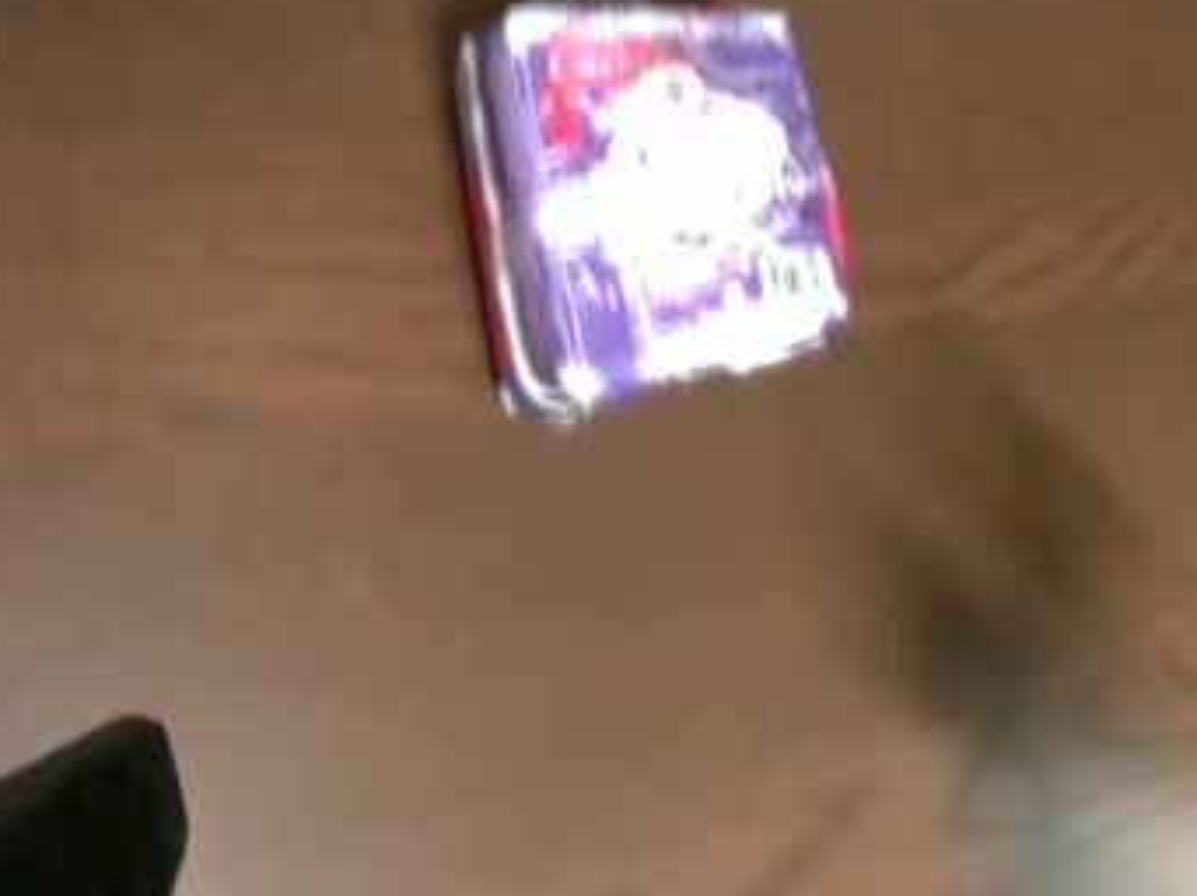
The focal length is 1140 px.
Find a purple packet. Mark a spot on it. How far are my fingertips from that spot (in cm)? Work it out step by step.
Where the fingertips would meet: at (704, 785), depth ≈ 9.5 cm
Purple packet: at (656, 204), depth ≈ 35.7 cm
Forward = object depth - fingertip depth = 35.7 - 9.5 = 26.2 cm
Right of the fingertips ≈ -1.8 cm
Down from the fingertips ≈ -8.9 cm
Distance = √(forward² + right² + down²) = √(26.2² + (-1.8)² + (-8.9)²) = 27.7 cm
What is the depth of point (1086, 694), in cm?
54.3
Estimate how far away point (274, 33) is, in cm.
35.8
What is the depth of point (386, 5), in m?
0.38
